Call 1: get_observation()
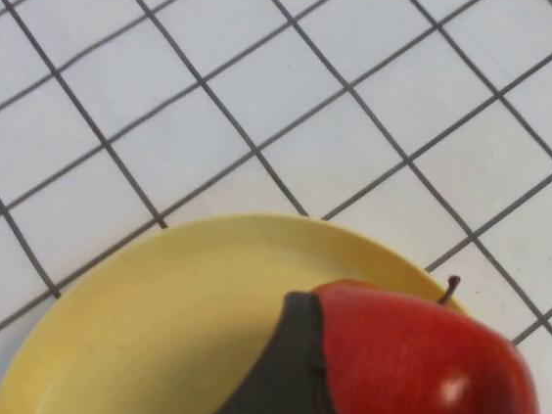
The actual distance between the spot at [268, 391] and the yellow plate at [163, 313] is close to 148 mm.
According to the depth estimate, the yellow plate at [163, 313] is 224 mm from the camera.
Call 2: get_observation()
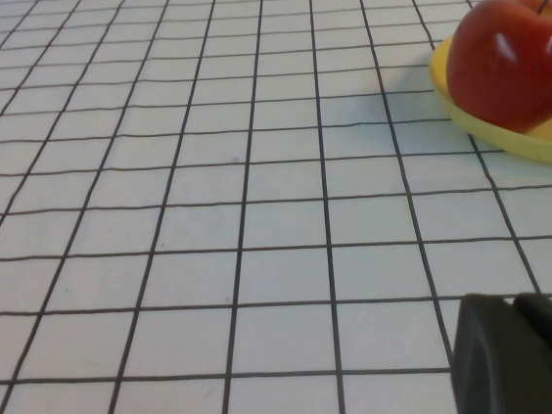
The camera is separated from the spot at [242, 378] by 256 mm.
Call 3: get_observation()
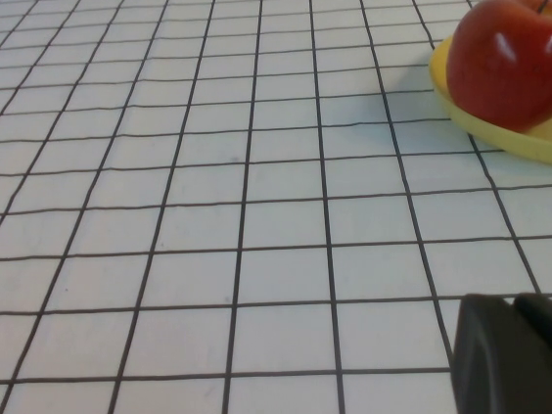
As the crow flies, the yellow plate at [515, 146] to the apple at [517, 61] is 52 mm.
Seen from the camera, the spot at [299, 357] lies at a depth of 262 mm.
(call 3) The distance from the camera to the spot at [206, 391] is 252 mm.
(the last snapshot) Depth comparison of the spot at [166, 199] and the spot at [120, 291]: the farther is the spot at [166, 199].
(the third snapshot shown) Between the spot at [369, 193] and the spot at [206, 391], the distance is 153 mm.
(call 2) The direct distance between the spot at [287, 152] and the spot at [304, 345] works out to 152 mm.
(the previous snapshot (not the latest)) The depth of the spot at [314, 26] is 524 mm.
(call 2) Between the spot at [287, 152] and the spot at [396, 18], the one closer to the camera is the spot at [287, 152].
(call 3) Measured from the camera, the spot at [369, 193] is 345 mm away.
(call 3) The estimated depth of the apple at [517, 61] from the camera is 329 mm.
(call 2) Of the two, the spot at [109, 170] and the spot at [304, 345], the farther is the spot at [109, 170].
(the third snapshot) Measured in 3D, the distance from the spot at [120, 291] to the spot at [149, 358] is 47 mm.
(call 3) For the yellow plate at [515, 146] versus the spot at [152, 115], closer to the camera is the yellow plate at [515, 146].
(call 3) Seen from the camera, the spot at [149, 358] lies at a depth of 267 mm.
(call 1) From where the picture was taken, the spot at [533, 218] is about 235 mm away.
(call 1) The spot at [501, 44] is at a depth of 256 mm.
